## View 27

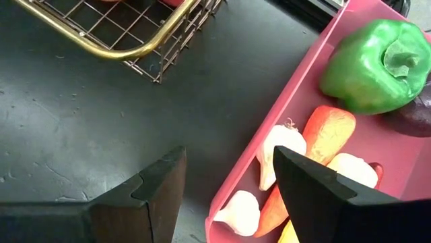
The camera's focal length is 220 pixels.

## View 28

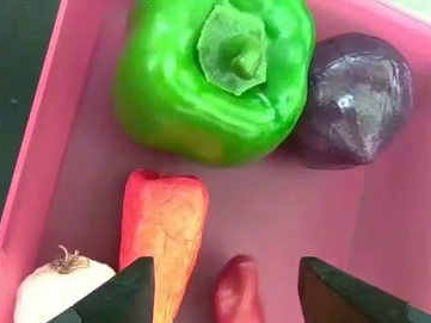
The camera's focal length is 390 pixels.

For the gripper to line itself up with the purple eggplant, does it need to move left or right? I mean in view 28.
right
